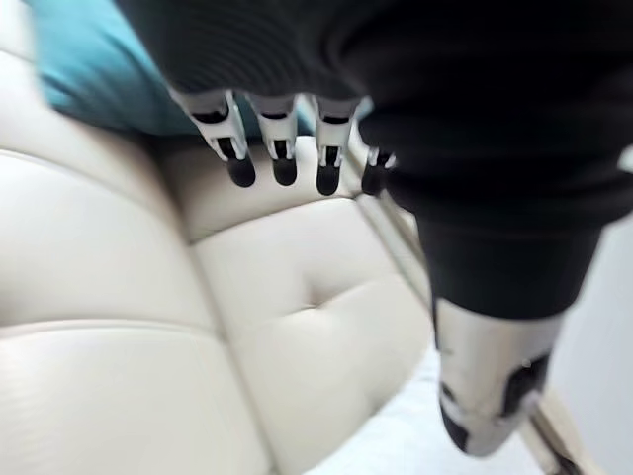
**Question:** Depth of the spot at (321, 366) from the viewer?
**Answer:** The spot at (321, 366) is at a depth of 416 mm.

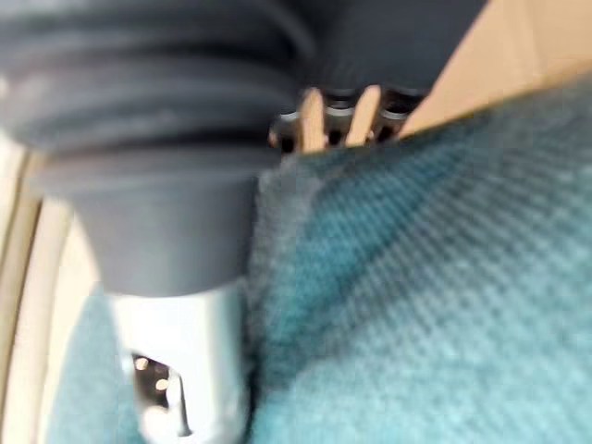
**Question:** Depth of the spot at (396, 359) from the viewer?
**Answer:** The spot at (396, 359) is at a depth of 65 mm.

